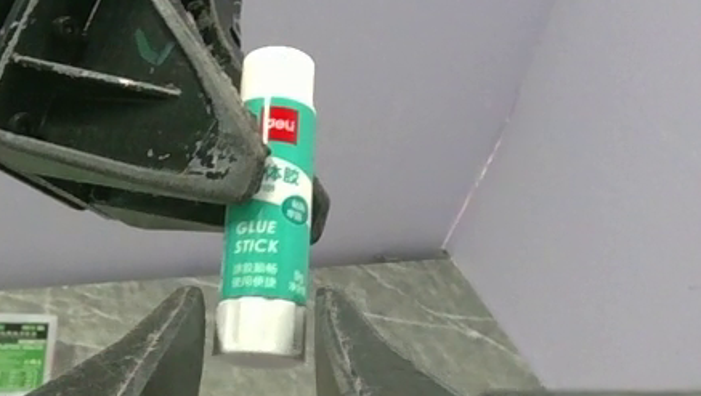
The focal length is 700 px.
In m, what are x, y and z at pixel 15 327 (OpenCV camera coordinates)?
(-0.316, 0.122, 0.624)

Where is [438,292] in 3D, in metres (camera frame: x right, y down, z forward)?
(0.110, 0.122, 0.903)

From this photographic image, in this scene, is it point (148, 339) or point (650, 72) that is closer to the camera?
point (148, 339)

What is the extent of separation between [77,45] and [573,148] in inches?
26.83

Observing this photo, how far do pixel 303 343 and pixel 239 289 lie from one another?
0.018m

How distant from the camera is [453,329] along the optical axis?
2.795 feet

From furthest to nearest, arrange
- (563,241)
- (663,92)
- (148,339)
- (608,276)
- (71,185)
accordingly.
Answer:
1. (563,241)
2. (608,276)
3. (663,92)
4. (71,185)
5. (148,339)

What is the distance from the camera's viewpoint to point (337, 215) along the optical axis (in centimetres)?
88.0

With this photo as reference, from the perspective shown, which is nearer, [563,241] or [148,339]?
[148,339]

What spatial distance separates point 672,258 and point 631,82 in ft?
0.589

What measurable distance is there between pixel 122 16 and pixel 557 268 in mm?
704

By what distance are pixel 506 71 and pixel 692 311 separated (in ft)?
1.117

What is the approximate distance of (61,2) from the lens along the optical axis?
186 millimetres

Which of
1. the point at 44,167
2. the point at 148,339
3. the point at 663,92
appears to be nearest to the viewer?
the point at 148,339

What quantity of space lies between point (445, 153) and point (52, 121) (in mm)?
736

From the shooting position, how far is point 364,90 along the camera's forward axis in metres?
0.782

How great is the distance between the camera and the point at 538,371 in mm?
835

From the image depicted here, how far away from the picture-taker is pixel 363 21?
2.384ft

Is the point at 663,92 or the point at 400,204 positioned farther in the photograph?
the point at 400,204

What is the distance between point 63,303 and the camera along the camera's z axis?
721 millimetres

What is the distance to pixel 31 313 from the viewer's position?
69.9cm

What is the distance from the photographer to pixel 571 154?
0.795m

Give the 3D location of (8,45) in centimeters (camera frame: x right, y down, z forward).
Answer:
(-9.0, -4.0, 17.5)
